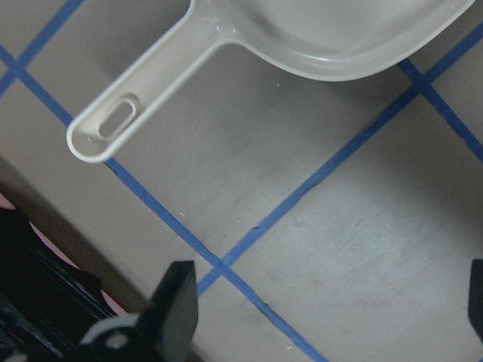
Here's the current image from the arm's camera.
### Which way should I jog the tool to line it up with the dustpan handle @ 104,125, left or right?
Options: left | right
left

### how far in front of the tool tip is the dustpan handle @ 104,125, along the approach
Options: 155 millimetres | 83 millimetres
155 millimetres

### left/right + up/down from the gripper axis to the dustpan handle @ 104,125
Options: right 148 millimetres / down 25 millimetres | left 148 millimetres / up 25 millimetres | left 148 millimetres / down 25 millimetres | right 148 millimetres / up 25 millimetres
left 148 millimetres / up 25 millimetres

